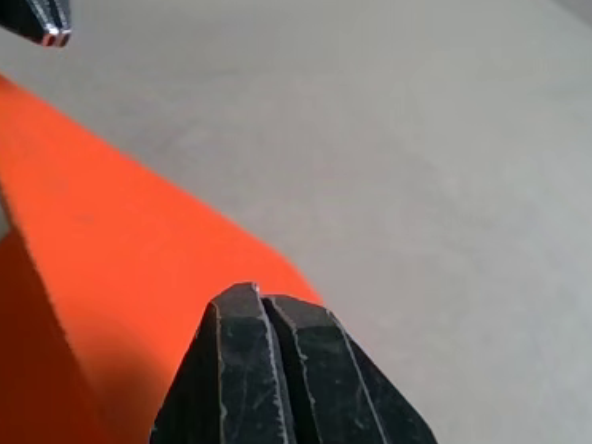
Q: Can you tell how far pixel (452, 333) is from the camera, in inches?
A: Its depth is about 6.4 inches.
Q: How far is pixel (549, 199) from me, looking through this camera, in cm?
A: Roughly 20.7 centimeters from the viewpoint.
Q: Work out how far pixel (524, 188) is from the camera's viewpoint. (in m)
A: Estimated at 0.209 meters.
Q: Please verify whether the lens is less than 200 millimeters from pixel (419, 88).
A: No
